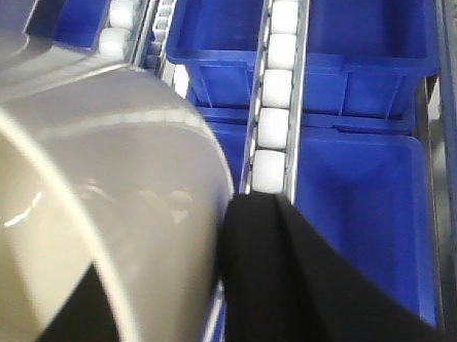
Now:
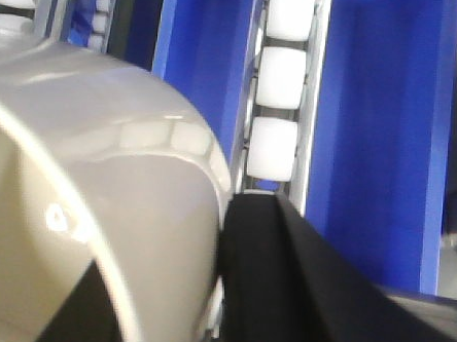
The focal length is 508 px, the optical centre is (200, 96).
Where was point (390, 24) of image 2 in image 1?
[374, 202]
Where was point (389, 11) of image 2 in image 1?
[372, 191]
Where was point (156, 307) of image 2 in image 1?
moved
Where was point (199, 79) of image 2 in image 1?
hidden
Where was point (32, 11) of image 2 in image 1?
hidden
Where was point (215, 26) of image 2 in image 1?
hidden
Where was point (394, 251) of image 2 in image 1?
out of view
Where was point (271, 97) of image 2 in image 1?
hidden
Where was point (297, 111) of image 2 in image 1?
hidden
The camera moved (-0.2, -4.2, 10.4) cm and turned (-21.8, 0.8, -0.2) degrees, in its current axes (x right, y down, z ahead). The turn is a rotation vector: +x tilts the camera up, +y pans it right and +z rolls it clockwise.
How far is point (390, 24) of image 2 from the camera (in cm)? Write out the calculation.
Same point in image 1: (374, 202)
Lens distortion: small
Corrected for the turn = (374, 202) rotated by (21.8, -0.8, 0.2) degrees = (365, 7)
Disparity in x = 365 - 390 = -25 px
Pixels from centre = 365 - 200 = 165 px
Depth = (focal length * move right - pixels from centre * move ahead) / disparity = (508 * (-0.2) - 165 * 10.4) / (-25) = (-101.6 - 1716) / (-25) = -1817.6 / (-25) = 72.7 cm
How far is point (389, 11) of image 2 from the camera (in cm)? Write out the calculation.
Same point in image 1: (372, 191)
Lens distortion: small
Corrected for the turn = (372, 191) rotated by (21.8, -0.8, 0.2) degrees = (364, -4)
Disparity in x = 364 - 389 = -25 px
Pixels from centre = 364 - 200 = 164 px
Depth = (focal length * move right - pixels from centre * move ahead) / disparity = (508 * (-0.2) - 164 * 10.4) / (-25) = (-101.6 - 1705.6) / (-25) = -1807.2 / (-25) = 72.3 cm
